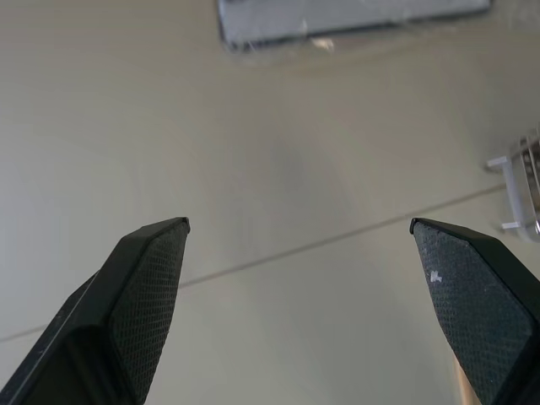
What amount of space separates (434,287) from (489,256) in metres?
0.024

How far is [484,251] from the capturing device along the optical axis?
0.072 metres

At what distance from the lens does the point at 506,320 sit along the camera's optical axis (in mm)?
62

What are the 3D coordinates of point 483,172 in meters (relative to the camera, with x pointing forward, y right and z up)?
(0.279, 0.181, 0.027)

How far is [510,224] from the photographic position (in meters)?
0.263

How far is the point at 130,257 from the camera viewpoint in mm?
70

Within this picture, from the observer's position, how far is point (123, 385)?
0.205 feet

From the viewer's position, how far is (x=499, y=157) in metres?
0.284

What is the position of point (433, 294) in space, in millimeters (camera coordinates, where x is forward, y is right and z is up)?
(91, 45, -25)

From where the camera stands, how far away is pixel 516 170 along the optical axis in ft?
0.893

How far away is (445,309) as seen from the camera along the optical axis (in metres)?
0.084

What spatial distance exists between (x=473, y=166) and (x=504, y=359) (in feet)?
0.863

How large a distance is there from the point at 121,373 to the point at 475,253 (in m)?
0.076

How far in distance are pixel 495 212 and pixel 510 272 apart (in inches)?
9.53

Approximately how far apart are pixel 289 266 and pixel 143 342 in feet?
0.634

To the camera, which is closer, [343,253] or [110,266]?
[110,266]

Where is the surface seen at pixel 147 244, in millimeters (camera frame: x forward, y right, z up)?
(75, -28, -9)

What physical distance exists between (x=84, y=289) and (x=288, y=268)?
198 mm

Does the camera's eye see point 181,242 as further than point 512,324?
Yes

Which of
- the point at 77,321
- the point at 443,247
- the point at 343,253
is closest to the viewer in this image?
the point at 77,321

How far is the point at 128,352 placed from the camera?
6.3cm

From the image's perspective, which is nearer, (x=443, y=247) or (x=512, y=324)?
(x=512, y=324)

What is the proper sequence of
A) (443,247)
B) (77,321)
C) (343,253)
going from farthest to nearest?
(343,253), (443,247), (77,321)
